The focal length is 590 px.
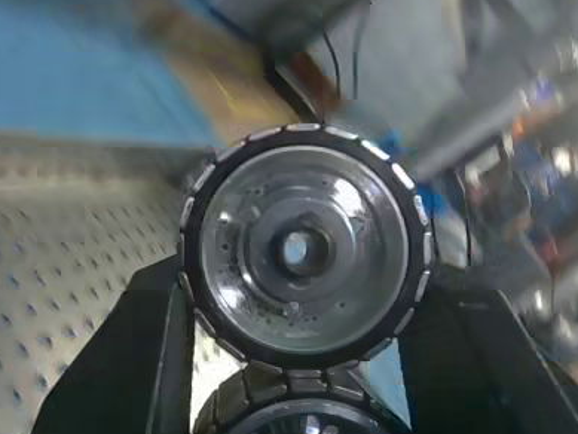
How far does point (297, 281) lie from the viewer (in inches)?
3.52

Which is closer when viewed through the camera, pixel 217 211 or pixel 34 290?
pixel 217 211

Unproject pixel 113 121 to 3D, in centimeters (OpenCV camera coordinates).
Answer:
(-12.6, -6.9, 41.0)

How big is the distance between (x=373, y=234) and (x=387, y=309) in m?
0.011

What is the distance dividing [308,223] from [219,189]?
0.048 ft

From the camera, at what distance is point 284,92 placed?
0.983 metres

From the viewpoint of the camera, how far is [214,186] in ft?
0.296

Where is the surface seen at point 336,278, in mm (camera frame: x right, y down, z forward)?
(7, 9, 89)

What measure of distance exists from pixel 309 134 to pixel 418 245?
2.3cm

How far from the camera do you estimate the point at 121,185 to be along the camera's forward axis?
348 millimetres

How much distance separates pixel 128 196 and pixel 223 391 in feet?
0.921

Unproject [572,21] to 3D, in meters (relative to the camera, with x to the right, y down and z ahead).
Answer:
(0.381, -0.265, 0.827)

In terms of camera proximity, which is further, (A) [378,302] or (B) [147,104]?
(B) [147,104]

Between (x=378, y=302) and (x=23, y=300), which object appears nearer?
(x=378, y=302)

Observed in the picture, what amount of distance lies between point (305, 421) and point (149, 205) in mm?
308

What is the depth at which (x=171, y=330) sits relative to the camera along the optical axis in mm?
77

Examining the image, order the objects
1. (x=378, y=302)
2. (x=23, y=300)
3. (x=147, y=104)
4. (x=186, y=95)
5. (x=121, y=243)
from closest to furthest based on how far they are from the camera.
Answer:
1. (x=378, y=302)
2. (x=23, y=300)
3. (x=121, y=243)
4. (x=147, y=104)
5. (x=186, y=95)

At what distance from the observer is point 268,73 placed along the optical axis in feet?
3.307

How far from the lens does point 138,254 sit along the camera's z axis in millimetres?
329

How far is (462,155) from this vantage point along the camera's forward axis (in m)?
0.925

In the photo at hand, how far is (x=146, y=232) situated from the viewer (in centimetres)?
35.1

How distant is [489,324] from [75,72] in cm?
38.8

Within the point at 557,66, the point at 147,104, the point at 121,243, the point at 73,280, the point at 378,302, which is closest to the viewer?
the point at 378,302
